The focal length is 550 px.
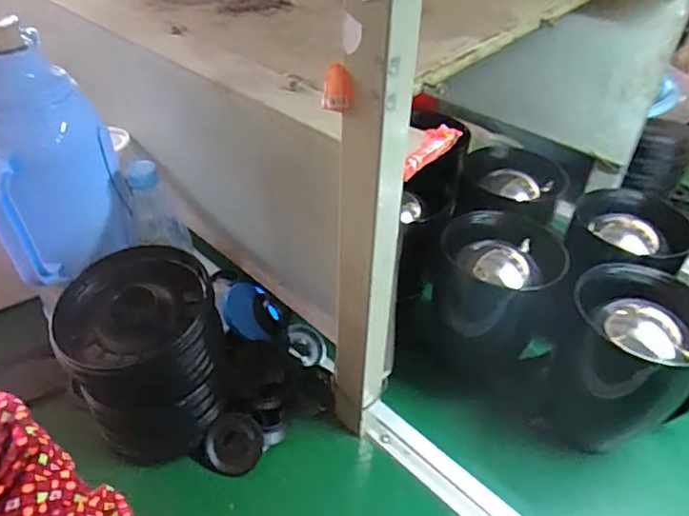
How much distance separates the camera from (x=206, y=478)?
56.2cm

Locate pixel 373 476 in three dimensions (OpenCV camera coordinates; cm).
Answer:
(3.0, 23.1, 57.6)

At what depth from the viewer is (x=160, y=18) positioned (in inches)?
26.49

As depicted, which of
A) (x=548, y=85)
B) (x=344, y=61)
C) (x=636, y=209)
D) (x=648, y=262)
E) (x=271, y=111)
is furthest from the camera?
(x=548, y=85)

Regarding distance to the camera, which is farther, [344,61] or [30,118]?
[30,118]

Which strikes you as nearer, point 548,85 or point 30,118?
point 30,118

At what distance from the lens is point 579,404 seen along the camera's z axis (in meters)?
0.582

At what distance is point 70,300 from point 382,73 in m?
0.354

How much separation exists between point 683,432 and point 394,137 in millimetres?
491

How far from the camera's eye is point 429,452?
59.8 cm

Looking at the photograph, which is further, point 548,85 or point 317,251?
point 548,85

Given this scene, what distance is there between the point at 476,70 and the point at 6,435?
0.769m

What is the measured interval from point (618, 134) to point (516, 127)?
15.3 cm

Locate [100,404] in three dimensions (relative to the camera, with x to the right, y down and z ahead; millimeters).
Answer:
(-233, 140, 519)

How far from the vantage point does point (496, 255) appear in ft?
1.973

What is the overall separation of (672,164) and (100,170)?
84.6cm

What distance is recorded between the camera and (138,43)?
0.627 metres

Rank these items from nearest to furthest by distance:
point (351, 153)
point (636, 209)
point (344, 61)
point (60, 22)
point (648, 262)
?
1. point (344, 61)
2. point (351, 153)
3. point (648, 262)
4. point (636, 209)
5. point (60, 22)

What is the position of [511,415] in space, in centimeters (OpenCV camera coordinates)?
(19.3, 18.2, 63.1)

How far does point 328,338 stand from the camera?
0.624 meters

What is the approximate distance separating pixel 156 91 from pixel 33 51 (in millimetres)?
178

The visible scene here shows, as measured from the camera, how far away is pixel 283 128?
0.522m

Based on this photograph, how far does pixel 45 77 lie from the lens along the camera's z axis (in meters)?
0.537
